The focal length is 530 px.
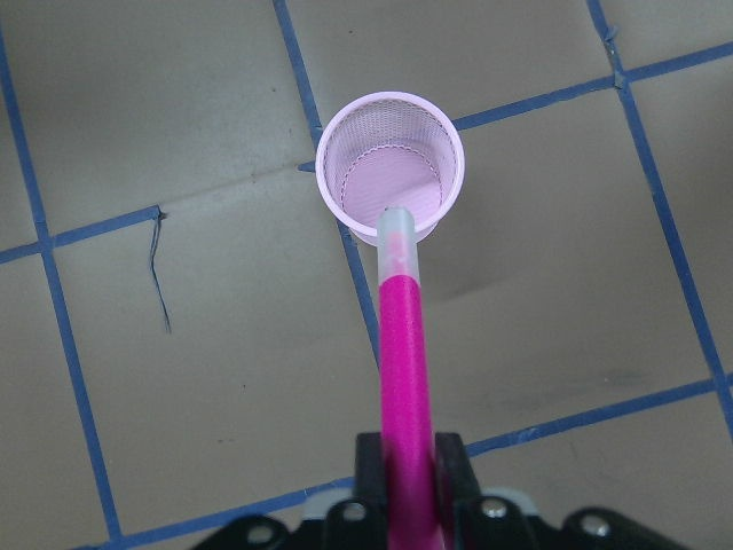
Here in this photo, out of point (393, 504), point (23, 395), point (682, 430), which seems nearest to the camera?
point (393, 504)

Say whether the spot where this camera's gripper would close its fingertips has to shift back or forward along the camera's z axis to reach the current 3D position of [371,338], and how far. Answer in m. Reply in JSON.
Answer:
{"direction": "forward", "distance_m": 0.254}

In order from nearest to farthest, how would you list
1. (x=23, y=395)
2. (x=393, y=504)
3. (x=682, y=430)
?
(x=393, y=504)
(x=682, y=430)
(x=23, y=395)

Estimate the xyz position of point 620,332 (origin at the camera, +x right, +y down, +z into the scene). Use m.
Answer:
(0.191, 0.044, 0.404)

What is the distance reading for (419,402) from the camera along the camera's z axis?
16.3cm

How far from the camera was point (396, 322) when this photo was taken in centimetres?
18.2

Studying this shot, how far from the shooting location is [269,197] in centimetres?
42.5

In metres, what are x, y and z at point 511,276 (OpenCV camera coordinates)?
(0.110, 0.001, 0.411)

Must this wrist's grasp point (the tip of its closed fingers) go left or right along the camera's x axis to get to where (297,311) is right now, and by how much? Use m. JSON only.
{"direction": "left", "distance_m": 0.068}

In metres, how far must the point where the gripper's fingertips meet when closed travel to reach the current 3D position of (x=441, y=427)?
0.26

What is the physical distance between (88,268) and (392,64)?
29.4 cm

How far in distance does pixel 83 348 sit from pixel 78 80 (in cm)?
22.1

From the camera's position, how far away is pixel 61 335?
1.404 feet

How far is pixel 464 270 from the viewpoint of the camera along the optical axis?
0.41 metres

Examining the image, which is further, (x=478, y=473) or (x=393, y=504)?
(x=478, y=473)

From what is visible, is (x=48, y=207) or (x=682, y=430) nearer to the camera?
(x=682, y=430)

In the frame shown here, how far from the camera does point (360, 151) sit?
16.09 inches

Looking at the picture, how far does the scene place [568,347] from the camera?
0.41 m

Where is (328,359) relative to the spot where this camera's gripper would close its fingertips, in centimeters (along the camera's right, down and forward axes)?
(-4.3, 0.8, 25.5)

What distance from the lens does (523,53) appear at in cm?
42.1

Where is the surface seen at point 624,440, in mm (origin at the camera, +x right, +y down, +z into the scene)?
(192, 124, 400)

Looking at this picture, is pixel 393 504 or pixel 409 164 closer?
pixel 393 504

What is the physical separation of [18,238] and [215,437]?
0.23m

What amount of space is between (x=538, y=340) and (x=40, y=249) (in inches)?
15.91

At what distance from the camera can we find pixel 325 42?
0.43 metres

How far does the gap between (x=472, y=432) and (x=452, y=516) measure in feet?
0.99
